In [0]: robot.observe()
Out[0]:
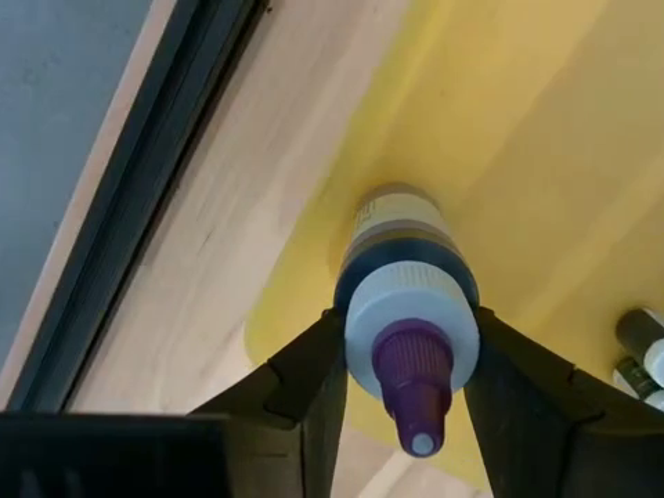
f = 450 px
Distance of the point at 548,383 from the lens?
6.6 cm
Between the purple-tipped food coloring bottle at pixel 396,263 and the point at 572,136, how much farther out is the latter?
6.3 cm
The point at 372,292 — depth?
9.2 cm
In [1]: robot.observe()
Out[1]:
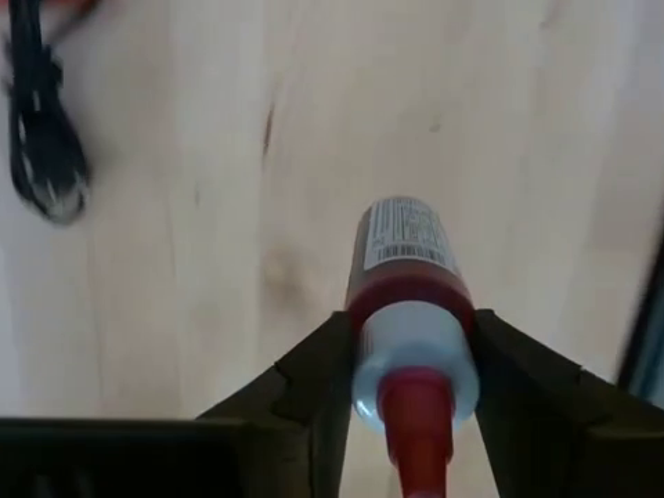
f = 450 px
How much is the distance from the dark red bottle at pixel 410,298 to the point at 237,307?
17.9 cm
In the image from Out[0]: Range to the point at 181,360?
21.2 cm
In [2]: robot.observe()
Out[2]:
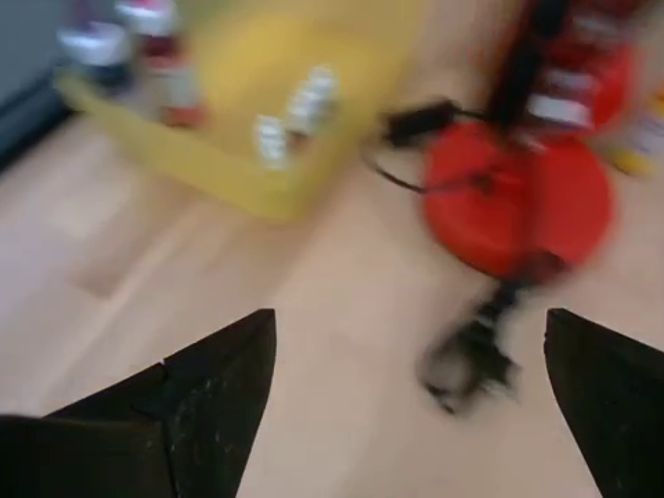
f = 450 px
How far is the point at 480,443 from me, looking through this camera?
25.8 cm
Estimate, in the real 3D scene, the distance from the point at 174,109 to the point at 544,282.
31.2 cm
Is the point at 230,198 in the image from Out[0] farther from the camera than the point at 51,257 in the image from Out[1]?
nope
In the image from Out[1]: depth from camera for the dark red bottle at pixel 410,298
10.0 cm
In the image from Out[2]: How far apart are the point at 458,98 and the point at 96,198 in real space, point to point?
33.3 cm
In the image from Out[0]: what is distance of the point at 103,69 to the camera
88.4 cm
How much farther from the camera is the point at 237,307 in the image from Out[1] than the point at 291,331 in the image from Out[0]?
6.3 cm
